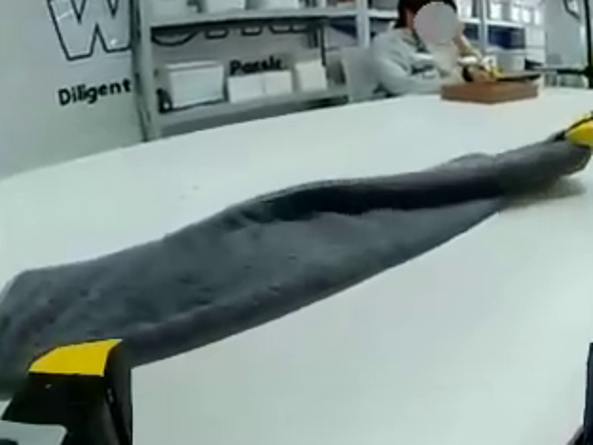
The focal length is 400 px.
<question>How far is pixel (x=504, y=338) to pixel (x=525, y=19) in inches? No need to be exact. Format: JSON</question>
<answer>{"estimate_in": 186}</answer>
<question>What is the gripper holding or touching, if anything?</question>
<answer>The gripper at the lower left seems to be holding or touching one end of a dark grey cloth.</answer>
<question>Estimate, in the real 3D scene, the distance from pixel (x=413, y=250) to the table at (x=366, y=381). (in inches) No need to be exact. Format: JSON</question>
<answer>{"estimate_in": 7}</answer>
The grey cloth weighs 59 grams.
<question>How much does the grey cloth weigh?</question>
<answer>The grey cloth weighs 59 grams.</answer>
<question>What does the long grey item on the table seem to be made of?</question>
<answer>It seems to be made of soft fabric.</answer>
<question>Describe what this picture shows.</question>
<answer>A dark grey cloth is stretched across a white table between yellow-tipped grippers, with a person sitting in the background near shelves and a wall with writing on it.</answer>
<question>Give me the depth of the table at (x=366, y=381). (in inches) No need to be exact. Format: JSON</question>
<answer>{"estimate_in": 9}</answer>
